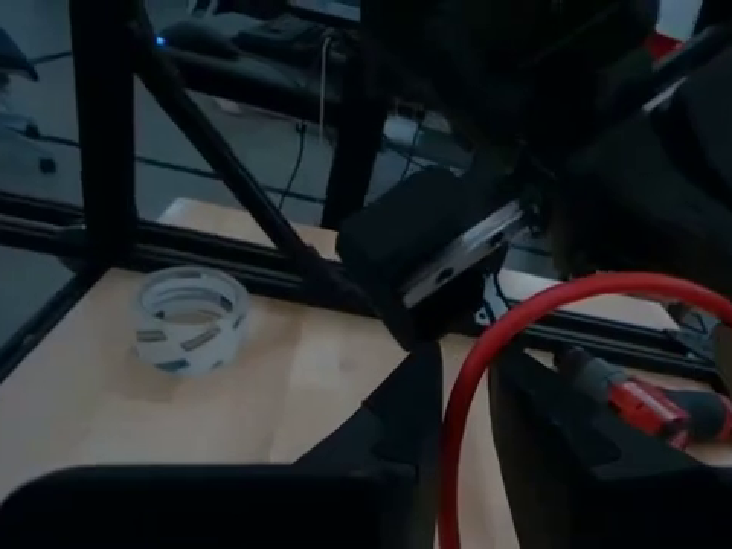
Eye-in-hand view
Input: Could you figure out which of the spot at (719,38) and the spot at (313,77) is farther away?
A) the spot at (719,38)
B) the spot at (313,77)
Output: B
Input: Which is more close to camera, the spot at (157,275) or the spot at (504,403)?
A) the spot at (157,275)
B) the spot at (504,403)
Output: B
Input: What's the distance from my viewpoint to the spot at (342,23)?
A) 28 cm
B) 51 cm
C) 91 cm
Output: C
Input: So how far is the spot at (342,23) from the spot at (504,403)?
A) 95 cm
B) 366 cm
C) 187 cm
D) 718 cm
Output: A
